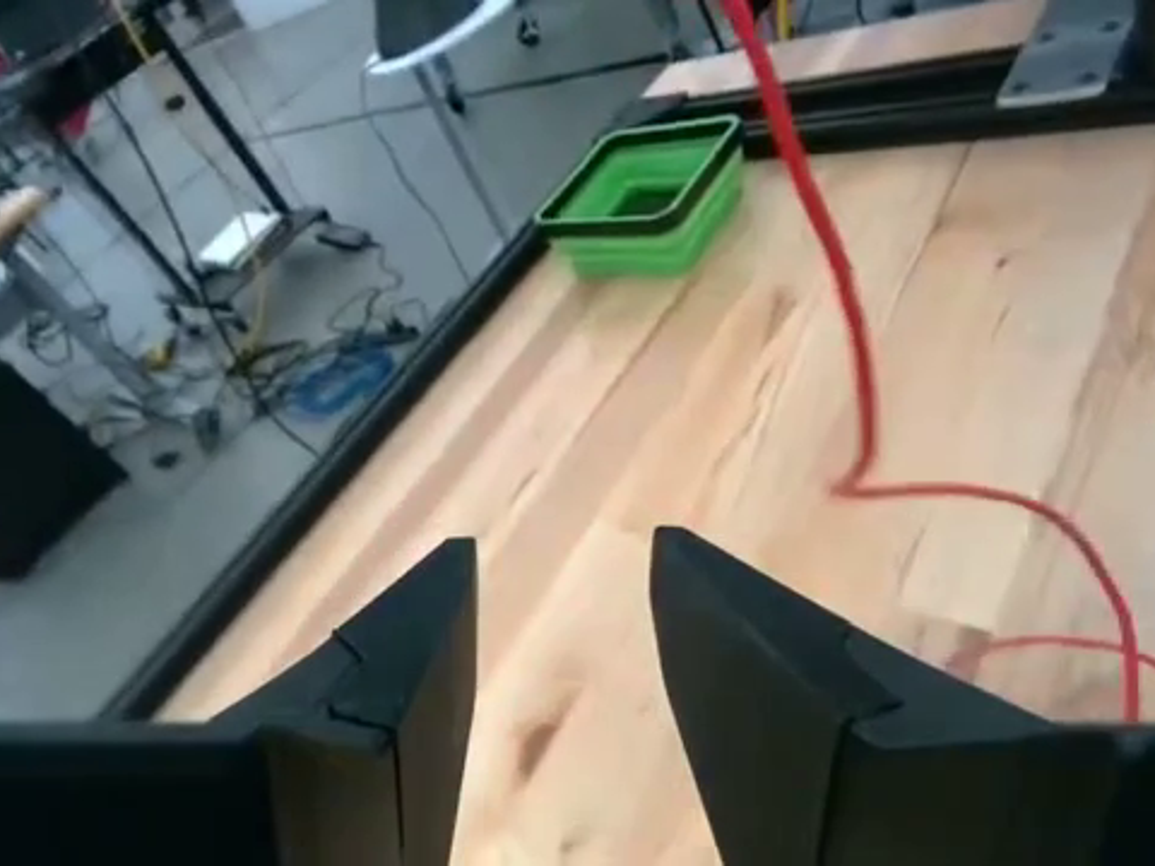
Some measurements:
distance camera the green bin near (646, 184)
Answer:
about 57.3 centimetres
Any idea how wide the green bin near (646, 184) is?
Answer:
about 12.8 centimetres
